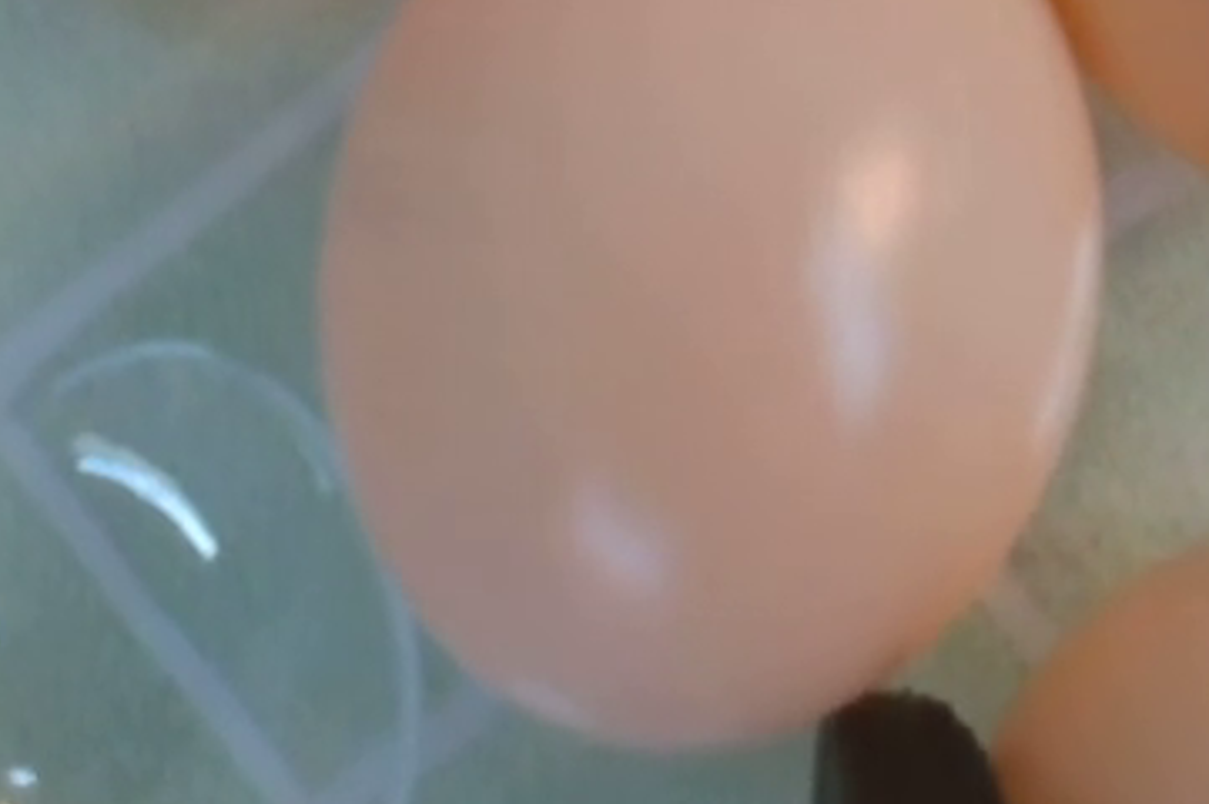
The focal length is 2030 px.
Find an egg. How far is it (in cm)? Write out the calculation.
Pixel: (704, 256)
Endpoints: (338, 174), (1085, 361)
Size in the image = √((1085 − 338)² + (361 − 174)²) = 770 px
True size ≈ 4.3 cm
Depth = focal length × true size / size in the image = 2030 × 4.3 / 770 = 11.3 cm
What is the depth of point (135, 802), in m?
0.15
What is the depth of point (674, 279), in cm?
10.5
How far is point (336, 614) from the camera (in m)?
0.15
